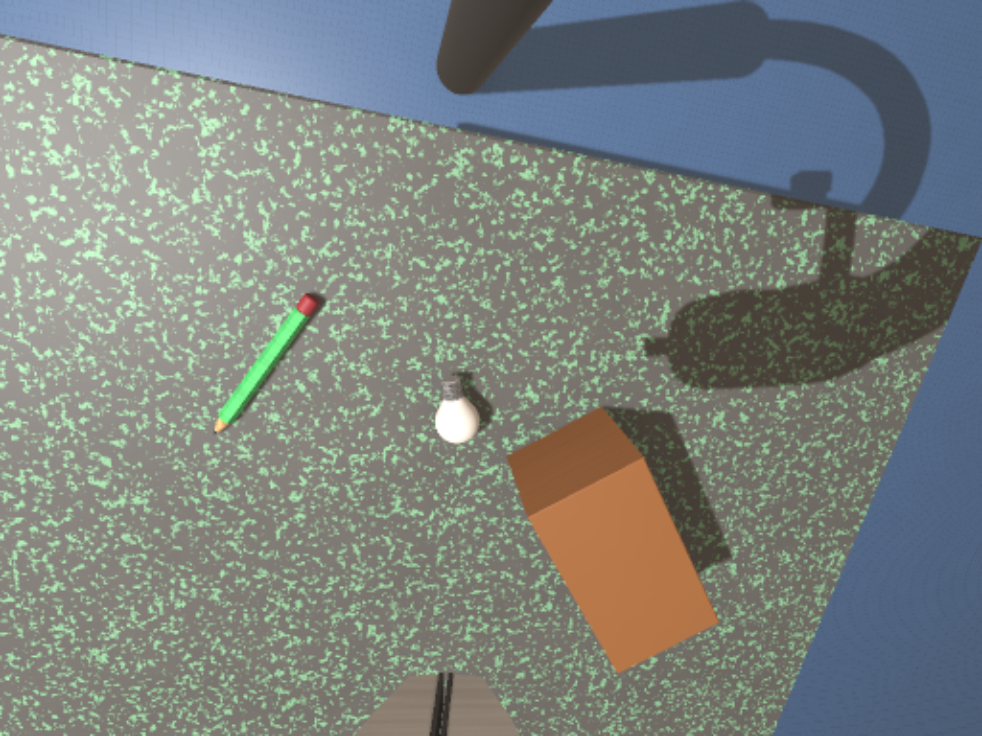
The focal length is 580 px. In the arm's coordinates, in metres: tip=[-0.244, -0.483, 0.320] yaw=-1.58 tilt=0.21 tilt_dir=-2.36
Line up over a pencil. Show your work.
Pencil: at (267, 361)
Where the gripper would land: (420, 336)
Offset right in the image ≈ -0.087 m
Offset up in the image ≈ -0.009 m
Image right, in the arm's axes = (cos(yaw), sin(yaw)) = (cos(-1.58), sin(-1.58)) = (-0.009, -1.000)
Image up, in the arm's axes = (-sin(yaw), cos(yaw)) = (1.000, -0.009)
Move = offset right × image right + offset up × image up = -0.087 × (-0.009, -1.000) + (-0.009) × (1.000, -0.009) = (-0.008, 0.087) m
Target = tip + move = (-0.244, -0.483) + (-0.008, 0.087) = (-0.252, -0.396) m
Distance to move = √((-0.008)² + 0.087²) = 0.087 m
Lined up to begin with (within 0.02 m)? 0.087 ≥ 0.02, so no
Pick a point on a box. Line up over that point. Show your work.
Box: at (612, 539)
Where the gripper would land: (420, 336)
Offset right in the image ≈ 0.102 m
Offset up in the image ≈ -0.102 m
Image right, in the arm's axes = (cos(yaw), sin(yaw)) = (cos(-1.58), sin(-1.58)) = (-0.009, -1.000)
Image up, in the arm's axes = (-sin(yaw), cos(yaw)) = (1.000, -0.009)
Move = offset right × image right + offset up × image up = 0.102 × (-0.009, -1.000) + (-0.102) × (1.000, -0.009) = (-0.103, -0.101) m
Target = tip + move = (-0.244, -0.483) + (-0.103, -0.101) = (-0.347, -0.584) m
Distance to move = √((-0.103)² + (-0.101)²) = 0.144 m
Lined up to begin with (within 0.02 m)? 0.144 ≥ 0.02, so no
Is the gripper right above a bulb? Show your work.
Bulb: at (455, 413)
Where the gripper would land: (420, 336)
Offset right in the image ≈ 0.018 m
Offset up in the image ≈ -0.041 m
Image right, in the arm's axes = (cos(yaw), sin(yaw)) = (cos(-1.58), sin(-1.58)) = (-0.009, -1.000)
Image up, in the arm's axes = (-sin(yaw), cos(yaw)) = (1.000, -0.009)
Move = offset right × image right + offset up × image up = 0.018 × (-0.009, -1.000) + (-0.041) × (1.000, -0.009) = (-0.041, -0.018) m
Target = tip + move = (-0.244, -0.483) + (-0.041, -0.018) = (-0.285, -0.501) m
Distance to move = √((-0.041)² + (-0.018)²) = 0.045 m
Lined up (within 0.02 m)? 0.045 ≥ 0.02, so no
